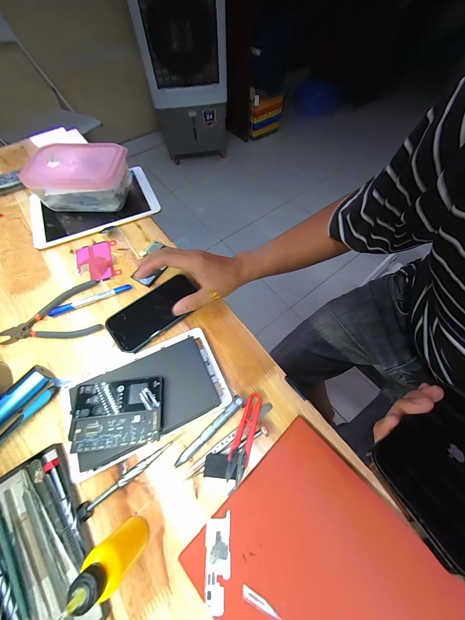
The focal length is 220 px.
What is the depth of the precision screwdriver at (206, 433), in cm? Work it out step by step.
Edges: (173, 466), (242, 398)
Actual size across the line of sight ≈ 12.1 cm
Size in the image = sqrt((242 - 173)^2 + (466 - 398)^2) = 97 px
Distance = focal length * actual size / size in the image = 220 * 12.1 / 97 = 27.4 cm
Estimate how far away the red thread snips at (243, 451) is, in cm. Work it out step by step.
Edges: (258, 393), (234, 488)
Actual size across the line of sight ≈ 11.9 cm
Size in the image = sqrt((258 - 234)^2 + (488 - 393)^2) = 98 px
Distance = focal length * actual size / size in the image = 220 * 11.9 / 98 = 26.7 cm
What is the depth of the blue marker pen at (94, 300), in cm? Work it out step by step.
Edges: (48, 315), (131, 285)
Actual size across the line of sight ≈ 14.9 cm
Size in the image = sqrt((131 - 48)^2 + (315 - 285)^2) = 88 px
Distance = focal length * actual size / size in the image = 220 * 14.9 / 88 = 37.2 cm
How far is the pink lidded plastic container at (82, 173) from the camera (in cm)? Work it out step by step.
Edges: (19, 175), (131, 175)
Actual size across the line of sight ≈ 22.8 cm
Size in the image = 131 - 19 = 112 px
Distance = focal length * actual size / size in the image = 220 * 22.8 / 112 = 44.8 cm
